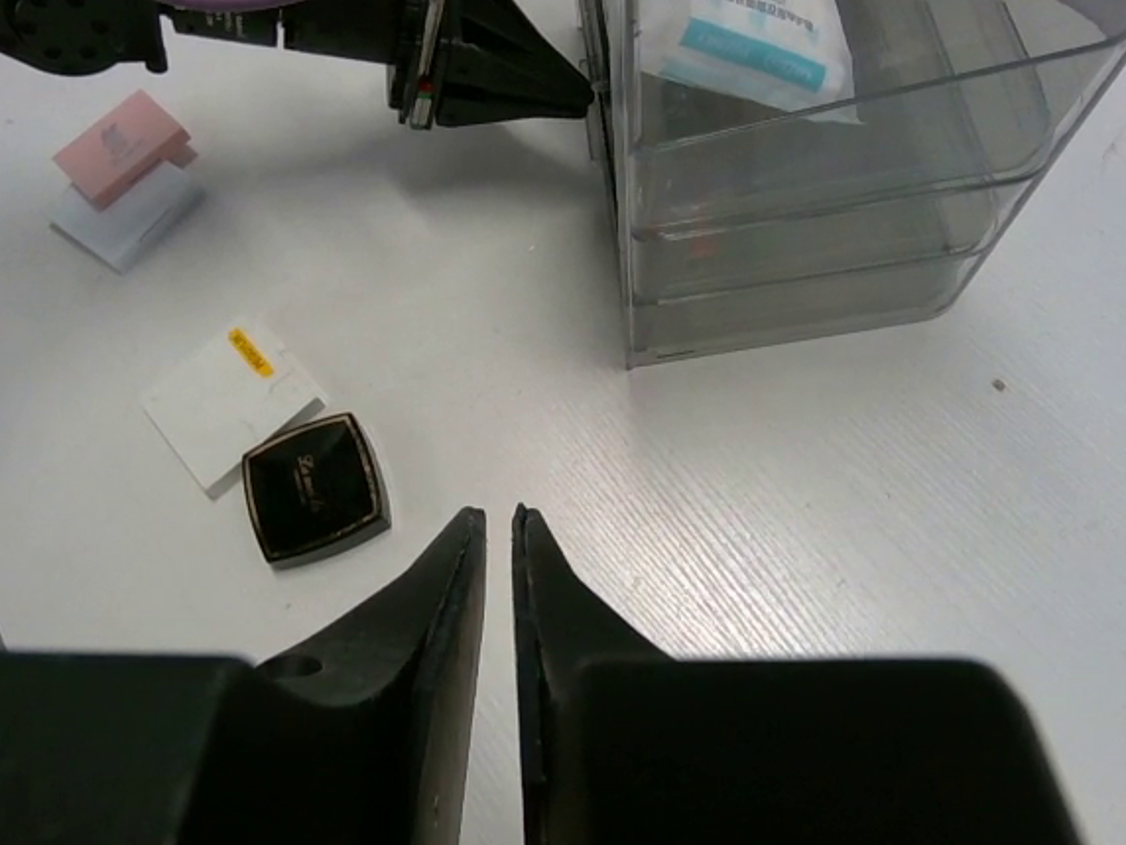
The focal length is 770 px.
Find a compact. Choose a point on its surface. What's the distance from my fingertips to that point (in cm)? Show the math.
Where the fingertips would meet: pixel (499, 527), depth ~ 14.9 cm
Compact: pixel (315, 487), depth ~ 38.3 cm
Forward = object depth - fingertip depth = 38.3 - 14.9 = 23.4 cm
Right of the fingertips ~ -10.1 cm
Down from the fingertips ~ 0.6 cm
Straight-line distance = sqrt(forward**2 + right**2 + down**2) = sqrt(23.4**2 + (-10.1)**2 + 0.6**2) = 25.5 cm
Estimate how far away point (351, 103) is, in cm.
50.2
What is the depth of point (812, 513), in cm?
36.5
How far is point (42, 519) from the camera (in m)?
0.419
